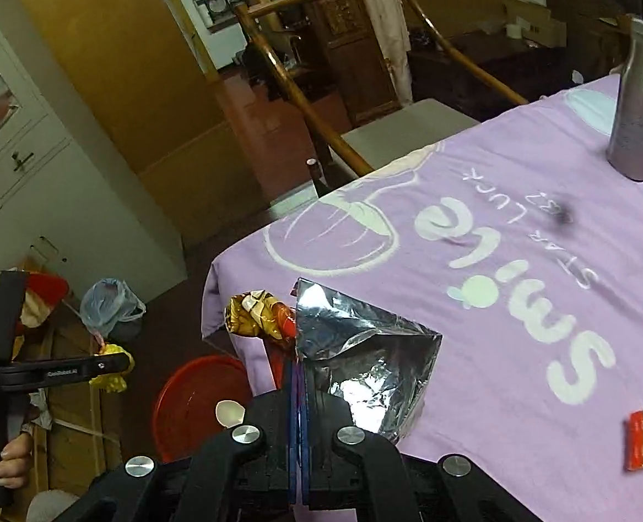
> camera distance: the torn foil snack bag near x=362, y=359 less than pixel x=200, y=240?
yes
> What's the depth to pixel x=372, y=27? (Unit: mm) Just the number.
838
> how far between pixel x=456, y=478 and the torn foil snack bag near x=362, y=359
(Unit: mm) Just the number.
68
> Please compute the straight-line distance between pixel x=137, y=312 and pixel x=372, y=27. (Unit: mm) Just the number.
1392
> From where this photo was taken, how far away is pixel x=456, y=478? (Unit: mm) Just the number.
62
> How far is pixel x=200, y=240 located from pixel x=431, y=275? (Unit: mm) Just the number.
1594
> Next, the distance between pixel x=244, y=115 and pixel x=238, y=277. (Unit: mm) Just the number.
3156
> How far is pixel x=244, y=115 from me, looking through this camera? (Unit: mm) Just the number.
3055
